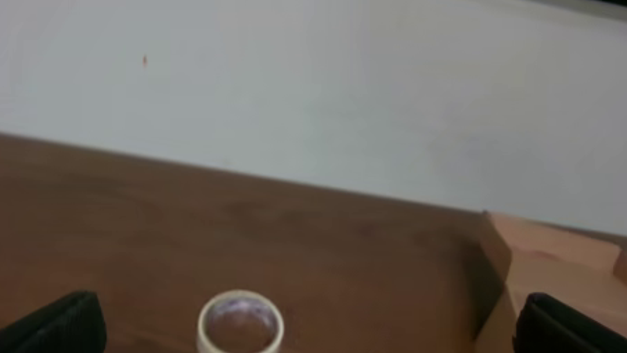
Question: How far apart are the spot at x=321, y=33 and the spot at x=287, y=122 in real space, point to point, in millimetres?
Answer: About 152 mm.

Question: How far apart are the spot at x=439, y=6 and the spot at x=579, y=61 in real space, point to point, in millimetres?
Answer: About 240 mm.

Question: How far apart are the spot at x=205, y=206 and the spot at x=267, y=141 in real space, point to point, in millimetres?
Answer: About 150 mm.

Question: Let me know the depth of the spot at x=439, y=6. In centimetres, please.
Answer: About 63.3 cm.

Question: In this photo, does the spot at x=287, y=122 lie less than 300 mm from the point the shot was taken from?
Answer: No.

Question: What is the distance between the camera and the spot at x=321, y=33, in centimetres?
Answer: About 65.1 cm.

